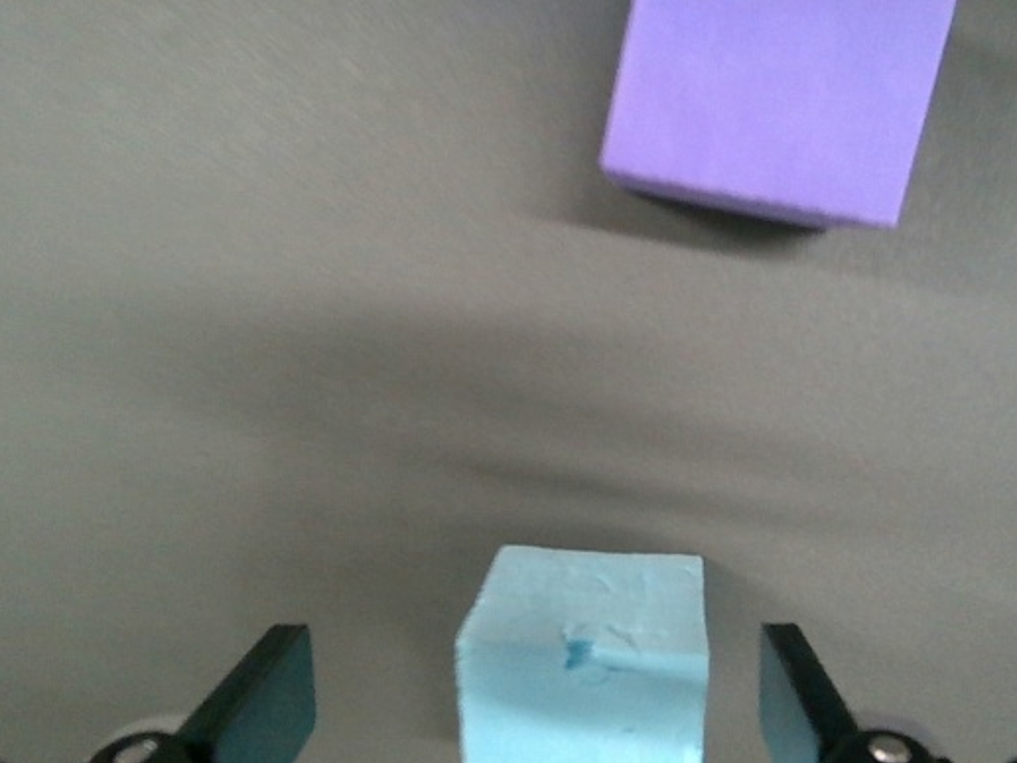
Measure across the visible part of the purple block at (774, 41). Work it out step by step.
Real size ≈ 6.2 cm
Opposite edges: (632, 12), (935, 74)
Size in pixels = √((935 - 632)² + (74 - 12)²) = 309 px
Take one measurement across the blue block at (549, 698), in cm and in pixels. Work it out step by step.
Real size ≈ 5.5 cm
Opposite edges: (460, 698), (704, 698)
Size in pixels = 704 - 460 = 244 px
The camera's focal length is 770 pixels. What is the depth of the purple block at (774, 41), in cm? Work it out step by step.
Distance = focal length · real size / size in pixels = 770 · 6.2 / 309 = 15.4 cm
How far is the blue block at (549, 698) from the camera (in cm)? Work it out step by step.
Distance = focal length · real size / size in pixels = 770 · 5.5 / 244 = 17.4 cm
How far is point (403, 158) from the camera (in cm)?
22.0
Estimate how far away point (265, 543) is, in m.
0.244
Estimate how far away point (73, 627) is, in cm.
25.7
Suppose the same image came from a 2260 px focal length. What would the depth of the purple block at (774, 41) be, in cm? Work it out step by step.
Distance = focal length · real size / size in pixels = 2260 · 6.2 / 309 = 45.3 cm
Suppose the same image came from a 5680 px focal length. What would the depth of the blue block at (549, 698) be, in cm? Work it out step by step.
Distance = focal length · real size / size in pixels = 5680 · 5.5 / 244 = 128.0 cm
